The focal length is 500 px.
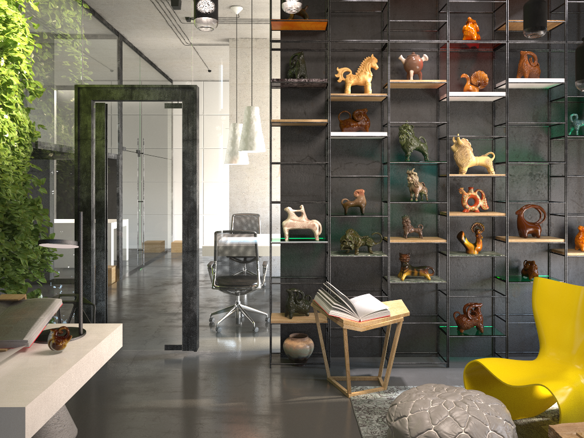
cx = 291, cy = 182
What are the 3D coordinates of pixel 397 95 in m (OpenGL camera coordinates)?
(0.94, 0.77, -4.49)

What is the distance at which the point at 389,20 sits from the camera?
13.9 ft

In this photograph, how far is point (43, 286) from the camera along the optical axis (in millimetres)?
4527

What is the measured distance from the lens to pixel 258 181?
14.9ft

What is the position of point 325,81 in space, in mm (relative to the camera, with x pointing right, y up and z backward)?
(284, 841, -4217)

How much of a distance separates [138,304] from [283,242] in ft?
4.89

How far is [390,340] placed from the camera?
450 centimetres

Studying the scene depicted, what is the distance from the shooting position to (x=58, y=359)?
2.12 m

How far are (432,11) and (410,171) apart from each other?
1476 millimetres

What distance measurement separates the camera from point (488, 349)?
14.8ft

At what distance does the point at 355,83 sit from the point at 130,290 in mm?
2720

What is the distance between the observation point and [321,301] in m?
3.83

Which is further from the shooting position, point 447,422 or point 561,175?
point 561,175

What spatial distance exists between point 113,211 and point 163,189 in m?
0.49

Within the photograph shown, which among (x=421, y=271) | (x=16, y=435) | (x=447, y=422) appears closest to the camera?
(x=16, y=435)

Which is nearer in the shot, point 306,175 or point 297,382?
point 297,382

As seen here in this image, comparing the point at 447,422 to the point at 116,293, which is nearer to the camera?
the point at 447,422

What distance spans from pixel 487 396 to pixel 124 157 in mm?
3445

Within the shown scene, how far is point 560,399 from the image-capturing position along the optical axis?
9.00ft

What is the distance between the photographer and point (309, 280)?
449cm

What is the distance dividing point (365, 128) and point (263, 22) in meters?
1.35

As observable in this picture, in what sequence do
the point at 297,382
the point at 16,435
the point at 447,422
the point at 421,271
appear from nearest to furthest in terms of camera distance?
the point at 16,435
the point at 447,422
the point at 297,382
the point at 421,271

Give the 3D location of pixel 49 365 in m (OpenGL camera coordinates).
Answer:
(-0.98, -0.74, -2.04)
